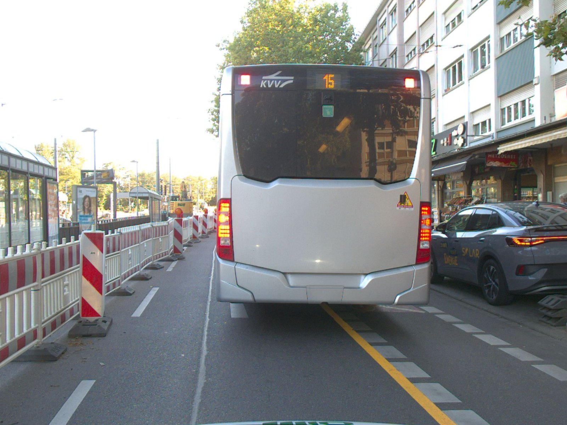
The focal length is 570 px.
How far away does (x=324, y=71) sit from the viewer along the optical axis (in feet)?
21.6

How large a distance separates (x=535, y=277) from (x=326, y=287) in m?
3.86

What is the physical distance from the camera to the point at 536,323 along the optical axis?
7.92 m

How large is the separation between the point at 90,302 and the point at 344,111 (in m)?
3.79

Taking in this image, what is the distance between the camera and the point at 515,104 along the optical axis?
22.2 metres

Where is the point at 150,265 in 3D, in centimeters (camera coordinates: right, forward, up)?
(-331, 1425, -126)

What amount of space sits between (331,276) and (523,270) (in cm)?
346

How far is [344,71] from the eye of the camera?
6555mm

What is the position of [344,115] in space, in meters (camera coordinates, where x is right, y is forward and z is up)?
(0.70, 6.53, 1.05)

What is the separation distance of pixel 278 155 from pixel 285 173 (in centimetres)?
22

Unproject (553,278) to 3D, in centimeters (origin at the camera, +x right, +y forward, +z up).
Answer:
(400, 853, -93)

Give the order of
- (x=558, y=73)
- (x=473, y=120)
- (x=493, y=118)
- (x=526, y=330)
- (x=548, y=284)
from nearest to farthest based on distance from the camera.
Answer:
(x=526, y=330)
(x=548, y=284)
(x=558, y=73)
(x=493, y=118)
(x=473, y=120)

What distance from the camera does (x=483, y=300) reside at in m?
9.81

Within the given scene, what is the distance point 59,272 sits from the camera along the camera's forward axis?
6.93 m

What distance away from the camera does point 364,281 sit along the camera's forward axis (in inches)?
256

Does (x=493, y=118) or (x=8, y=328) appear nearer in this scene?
(x=8, y=328)

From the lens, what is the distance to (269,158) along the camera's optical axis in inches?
254

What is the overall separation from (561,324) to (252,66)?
5.16 m

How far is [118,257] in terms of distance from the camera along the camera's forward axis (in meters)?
9.93

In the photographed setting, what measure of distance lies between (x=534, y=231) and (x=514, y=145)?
990 cm

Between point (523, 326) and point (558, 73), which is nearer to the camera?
point (523, 326)

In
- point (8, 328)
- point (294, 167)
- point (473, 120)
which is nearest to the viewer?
point (8, 328)

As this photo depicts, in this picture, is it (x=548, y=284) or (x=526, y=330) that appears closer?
(x=526, y=330)
